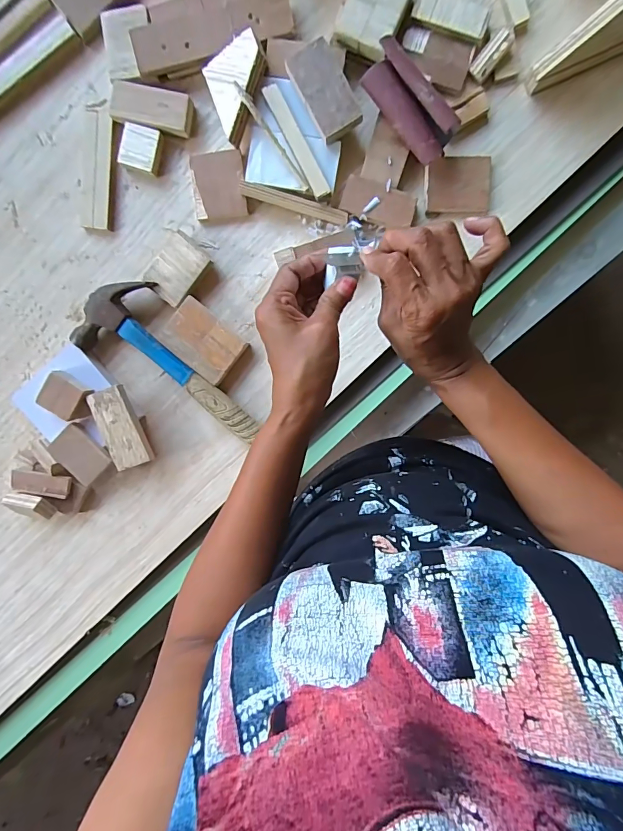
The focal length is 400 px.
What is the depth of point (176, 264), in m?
0.427
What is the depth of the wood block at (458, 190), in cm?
41.6
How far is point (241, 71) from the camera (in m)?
0.386
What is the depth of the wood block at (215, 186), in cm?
43.0
